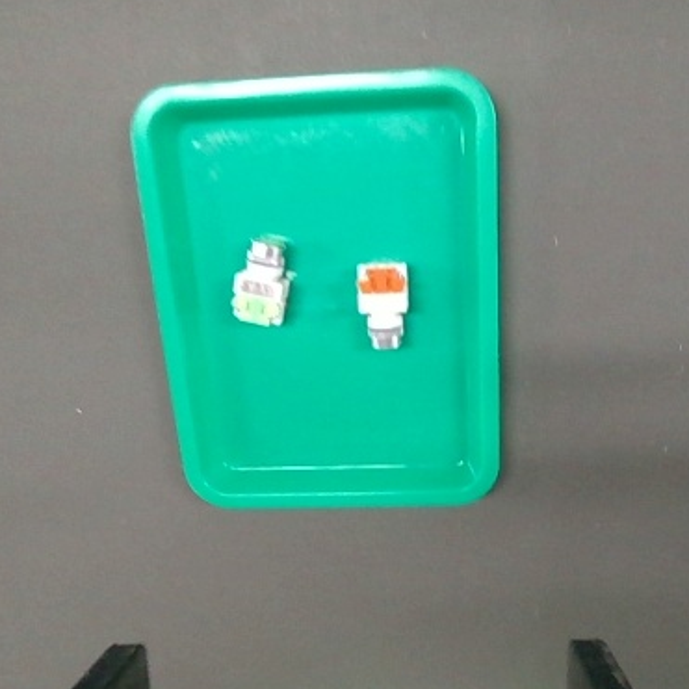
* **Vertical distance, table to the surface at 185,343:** 1.0 inches
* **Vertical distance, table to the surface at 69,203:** 0.0 inches
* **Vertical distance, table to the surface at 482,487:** 0.9 inches
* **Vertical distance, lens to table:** 22.6 inches
